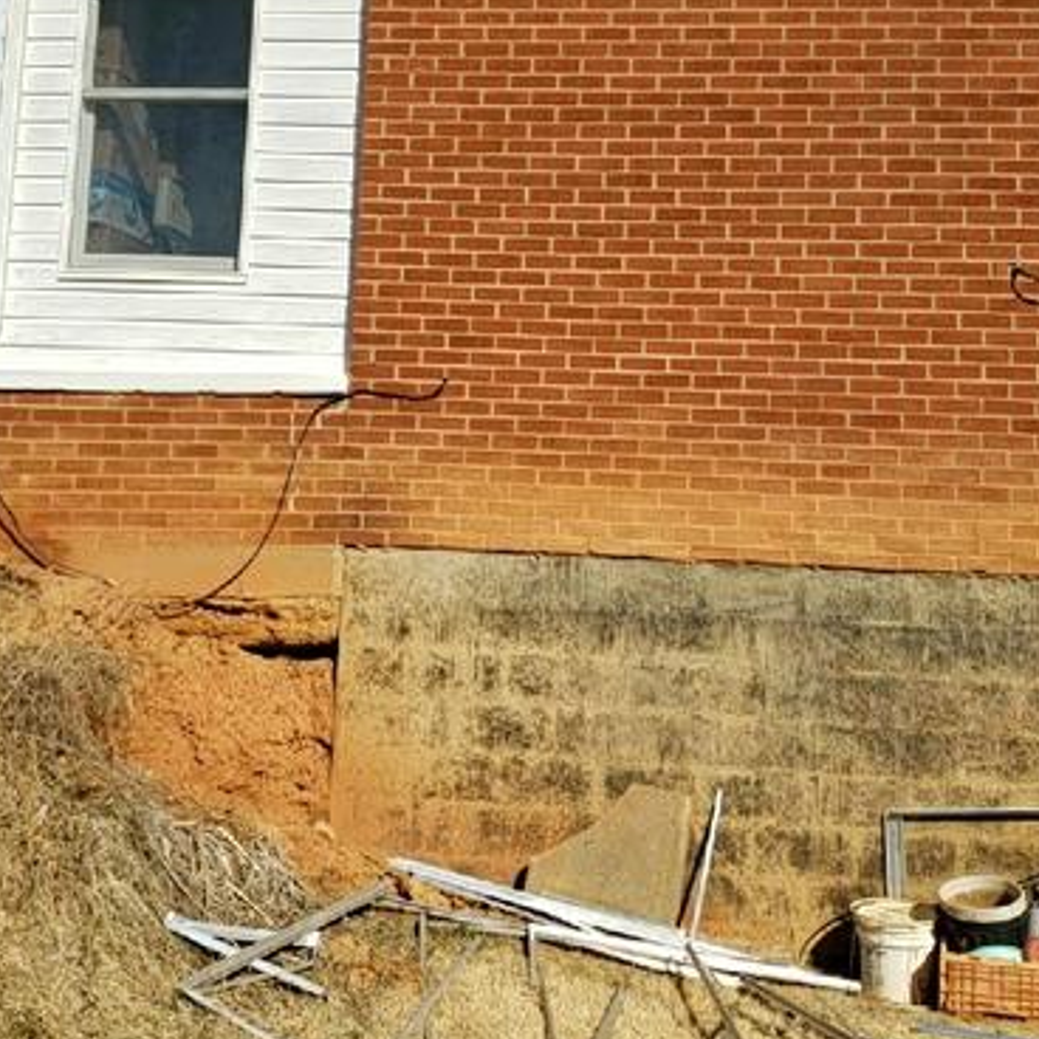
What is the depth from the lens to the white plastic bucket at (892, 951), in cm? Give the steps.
Opposite edges: (892, 896), (892, 1005)
Real size across the line of sight ~ 38.3 cm
Size in the image = 1005 - 896 = 109 px
Focal length ~ 1580 px
Distance from the camera = focal length * real size / size in the image = 1580 * 38.3 / 109 = 555.2 cm
